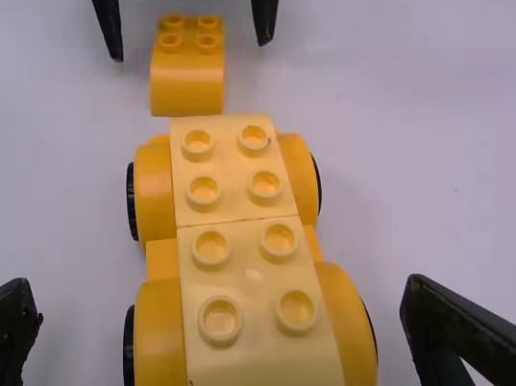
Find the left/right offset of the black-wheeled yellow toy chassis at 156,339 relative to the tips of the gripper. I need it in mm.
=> left 14
